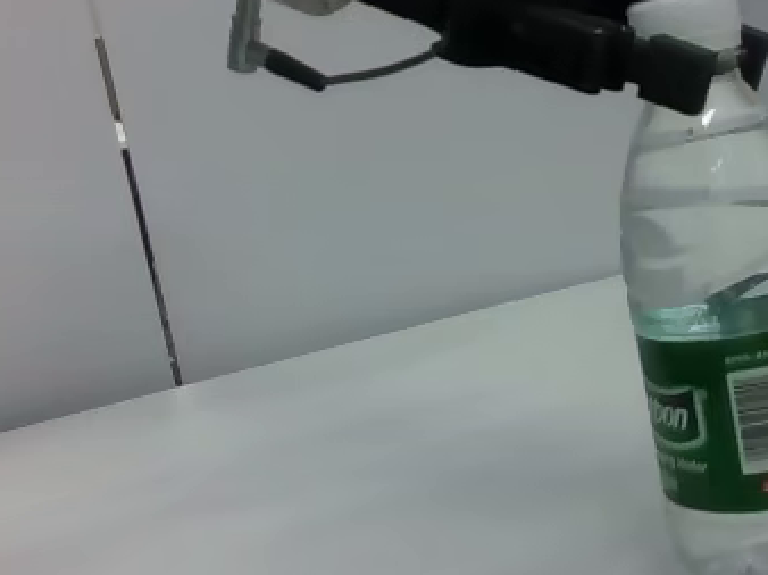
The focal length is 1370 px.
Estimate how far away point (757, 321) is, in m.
0.414
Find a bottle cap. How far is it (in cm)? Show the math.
Position in the image: (705, 19)
Endpoints: (628, 19), (739, 19)
Size in pixels = 739 - 628 = 111 px
Physical size ≈ 3.3 cm
Distance = focal length × physical size / size in pixels = 1370 × 3.3 / 111 = 40.7 cm
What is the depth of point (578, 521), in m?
0.546
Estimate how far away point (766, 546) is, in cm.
42.7
